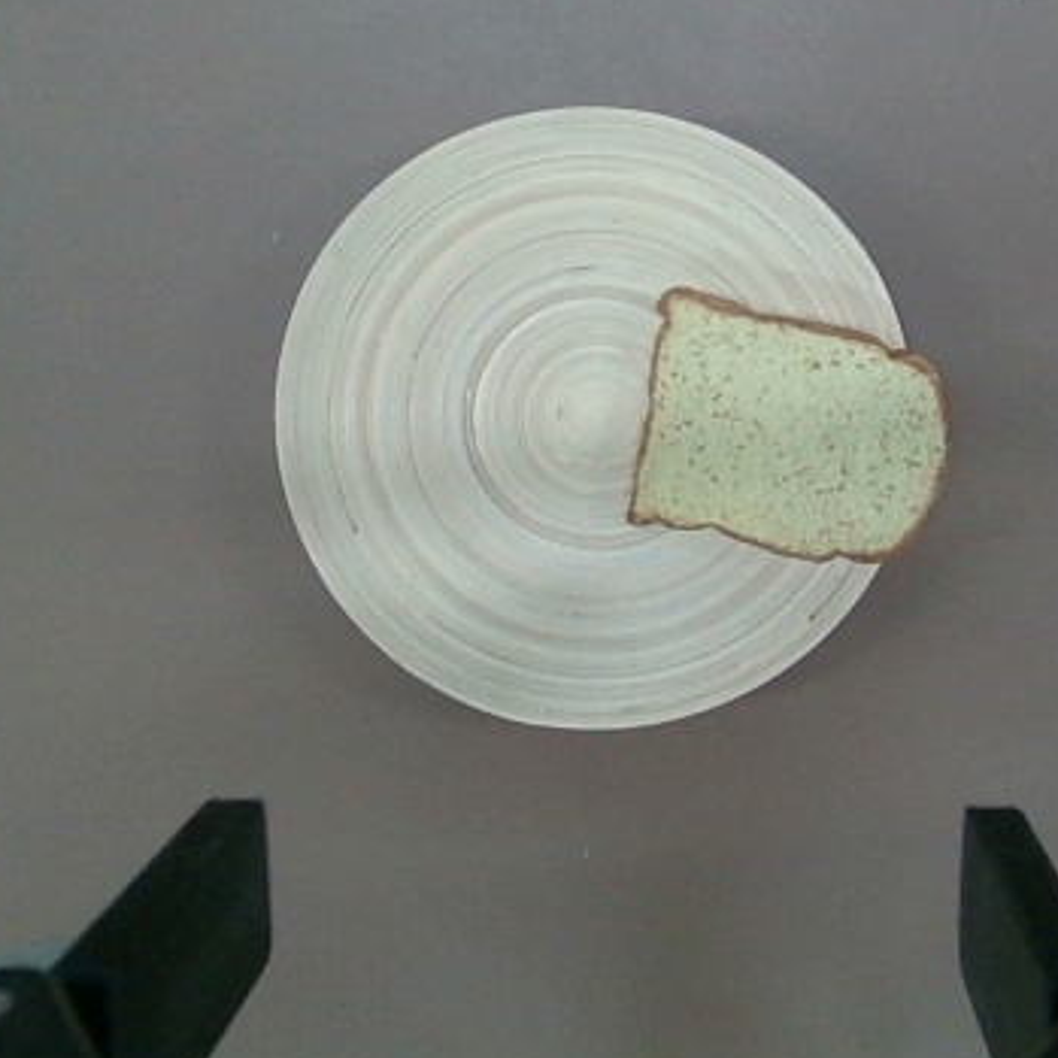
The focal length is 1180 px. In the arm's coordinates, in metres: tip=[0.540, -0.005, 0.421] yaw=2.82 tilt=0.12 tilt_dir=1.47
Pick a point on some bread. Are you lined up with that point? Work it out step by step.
Bread: at (795, 441)
Going straight down, the gripper lands at: (651, 343)
Offset right in the image ≈ 0.065 m
Offset up in the image ≈ -0.041 m
Image right, in the arm's axes = (cos(yaw), sin(yaw)) = (cos(2.82), sin(2.82)) = (-0.949, 0.316)
Image up, in the arm's axes = (-sin(yaw), cos(yaw)) = (-0.316, -0.949)
Move = offset right × image right + offset up × image up = 0.065 × (-0.949, 0.316) + (-0.041) × (-0.316, -0.949) = (-0.049, 0.059) m
Target = tip + move = (0.540, -0.005) + (-0.049, 0.059) = (0.491, 0.054) m
Distance to move = √((-0.049)² + 0.059²) = 0.077 m
Lined up (within 0.02 m)? 0.077 ≥ 0.02, so no
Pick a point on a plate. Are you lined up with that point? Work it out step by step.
Plate: at (550, 616)
Going straight down, the gripper lands at: (651, 343)
Offset right in the image ≈ -0.054 m
Offset up in the image ≈ -0.135 m
Image right, in the arm's axes = (cos(yaw), sin(yaw)) = (cos(2.82), sin(2.82)) = (-0.949, 0.316)
Image up, in the arm's axes = (-sin(yaw), cos(yaw)) = (-0.316, -0.949)
Move = offset right × image right + offset up × image up = -0.054 × (-0.949, 0.316) + (-0.135) × (-0.316, -0.949) = (0.094, 0.111) m
Target = tip + move = (0.540, -0.005) + (0.094, 0.111) = (0.634, 0.106) m
Distance to move = √(0.094² + 0.111²) = 0.145 m
Lined up (within 0.02 m)? 0.145 ≥ 0.02, so no
